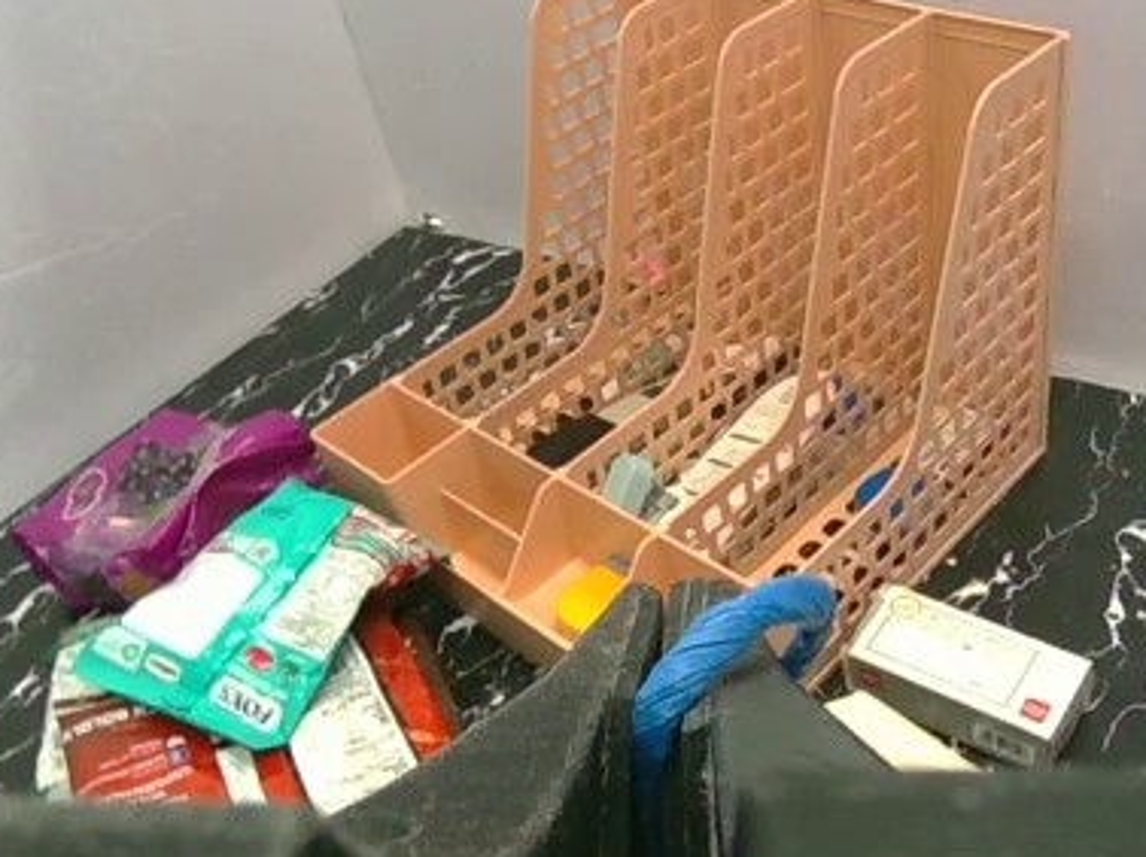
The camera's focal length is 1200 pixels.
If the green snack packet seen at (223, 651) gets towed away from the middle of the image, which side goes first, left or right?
Left.

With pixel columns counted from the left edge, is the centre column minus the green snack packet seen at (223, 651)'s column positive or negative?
Positive.

